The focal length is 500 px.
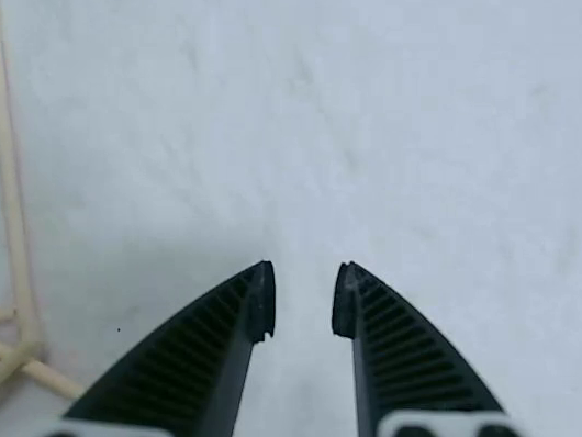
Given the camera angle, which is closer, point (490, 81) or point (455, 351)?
point (455, 351)

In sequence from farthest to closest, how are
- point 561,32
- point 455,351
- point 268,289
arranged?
point 561,32, point 268,289, point 455,351

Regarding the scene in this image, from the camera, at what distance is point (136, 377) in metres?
0.09

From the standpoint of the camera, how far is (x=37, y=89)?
0.592 ft

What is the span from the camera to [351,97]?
0.17 m

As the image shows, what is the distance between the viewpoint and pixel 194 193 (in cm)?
17.7

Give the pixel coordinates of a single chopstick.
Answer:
(1, 153)

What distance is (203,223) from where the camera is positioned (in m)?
0.18

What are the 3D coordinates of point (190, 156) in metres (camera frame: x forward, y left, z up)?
(0.177, 0.036, 0.022)

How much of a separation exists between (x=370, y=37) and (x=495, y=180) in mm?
65

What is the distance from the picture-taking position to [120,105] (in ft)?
0.58

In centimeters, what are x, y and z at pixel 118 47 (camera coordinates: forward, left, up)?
(17.8, 6.2, 6.1)

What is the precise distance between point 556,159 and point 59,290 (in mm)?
178

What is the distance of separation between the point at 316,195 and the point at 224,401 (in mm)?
89

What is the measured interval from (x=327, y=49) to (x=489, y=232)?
8.3 centimetres

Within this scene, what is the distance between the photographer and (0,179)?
7.15 inches

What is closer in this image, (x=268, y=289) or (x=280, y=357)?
(x=268, y=289)

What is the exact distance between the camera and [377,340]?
103mm
